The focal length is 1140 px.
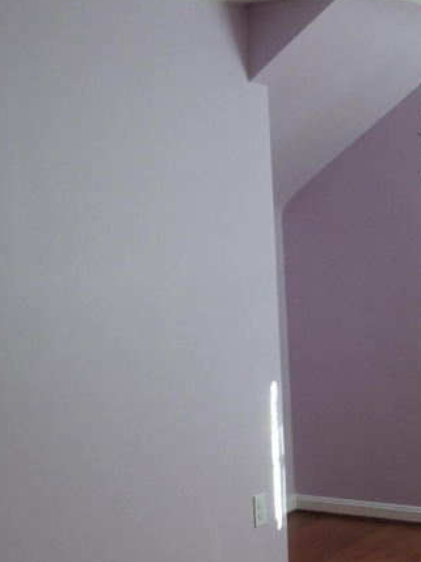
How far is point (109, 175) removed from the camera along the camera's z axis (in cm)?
367

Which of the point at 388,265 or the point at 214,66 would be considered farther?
the point at 388,265

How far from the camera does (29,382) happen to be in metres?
3.37

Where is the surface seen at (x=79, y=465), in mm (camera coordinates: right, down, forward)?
(-406, 571, 3532)

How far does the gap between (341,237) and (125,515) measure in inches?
86.7

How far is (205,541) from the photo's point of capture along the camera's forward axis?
405 cm

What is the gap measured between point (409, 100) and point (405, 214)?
20.4 inches

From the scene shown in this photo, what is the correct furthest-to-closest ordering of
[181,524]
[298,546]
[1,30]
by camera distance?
[298,546], [181,524], [1,30]

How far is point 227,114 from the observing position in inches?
164

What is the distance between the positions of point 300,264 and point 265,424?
1406 millimetres

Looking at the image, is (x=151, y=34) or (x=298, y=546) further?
(x=298, y=546)

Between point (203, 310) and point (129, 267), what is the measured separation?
1.39 feet

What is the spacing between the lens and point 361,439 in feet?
18.0

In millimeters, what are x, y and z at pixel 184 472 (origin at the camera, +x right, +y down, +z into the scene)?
(-91, 664, 3953)

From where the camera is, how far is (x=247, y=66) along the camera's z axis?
4256 mm

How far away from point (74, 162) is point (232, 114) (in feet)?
2.82

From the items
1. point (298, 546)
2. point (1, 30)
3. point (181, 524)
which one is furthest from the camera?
point (298, 546)

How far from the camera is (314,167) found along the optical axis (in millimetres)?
5415

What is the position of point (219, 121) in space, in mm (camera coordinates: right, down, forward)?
(34, -572, 4133)

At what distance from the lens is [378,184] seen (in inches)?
210

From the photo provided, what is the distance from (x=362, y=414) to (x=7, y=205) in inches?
105

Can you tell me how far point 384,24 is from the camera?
444cm

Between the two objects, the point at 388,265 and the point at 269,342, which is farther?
the point at 388,265
